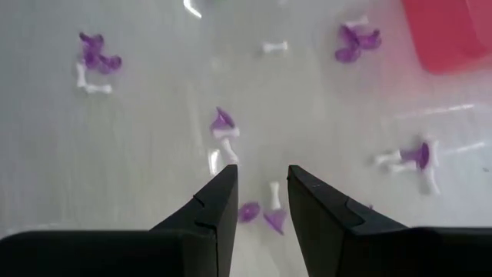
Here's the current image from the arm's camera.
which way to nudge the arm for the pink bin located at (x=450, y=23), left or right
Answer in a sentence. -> In the photo, the pink bin located at (x=450, y=23) is found to the right of the gripper.
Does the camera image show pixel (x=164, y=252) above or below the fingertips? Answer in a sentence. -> In the camera image, pixel (x=164, y=252) is below the fingertips.
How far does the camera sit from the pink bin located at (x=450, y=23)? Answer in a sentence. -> From the lens, the pink bin located at (x=450, y=23) is about 19.5 cm away.
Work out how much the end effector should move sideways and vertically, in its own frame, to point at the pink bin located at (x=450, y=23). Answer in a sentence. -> The in-plane displacement from the gripper axis to the pink bin located at (x=450, y=23) amounts to 15.1 cm right and 7.0 cm up.
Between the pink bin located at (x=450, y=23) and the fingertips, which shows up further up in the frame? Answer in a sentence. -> The pink bin located at (x=450, y=23) is further up in the frame.
